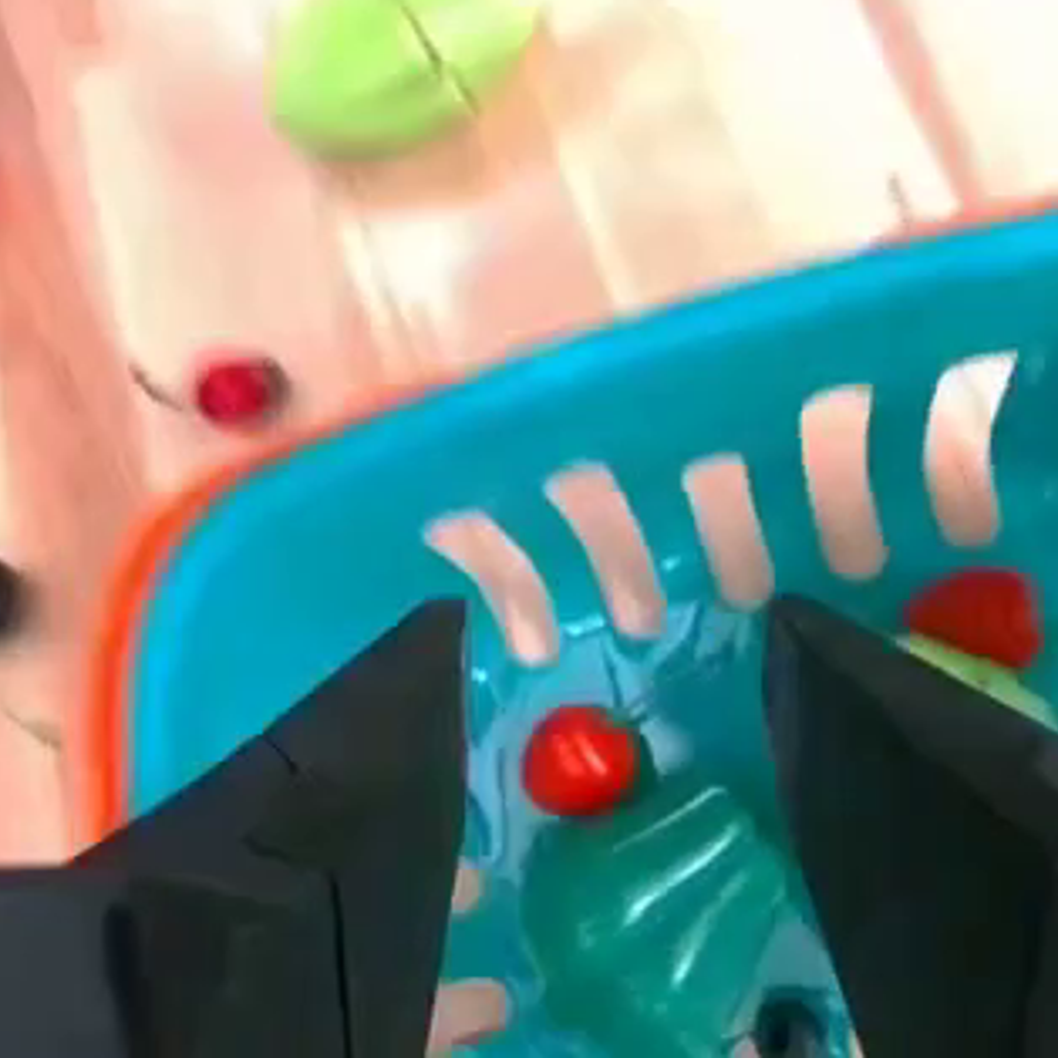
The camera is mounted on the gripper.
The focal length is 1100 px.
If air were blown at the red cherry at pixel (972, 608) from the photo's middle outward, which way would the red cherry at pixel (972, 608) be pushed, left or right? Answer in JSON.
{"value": "right"}
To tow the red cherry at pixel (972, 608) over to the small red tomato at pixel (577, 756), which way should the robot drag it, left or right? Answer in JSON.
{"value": "left"}
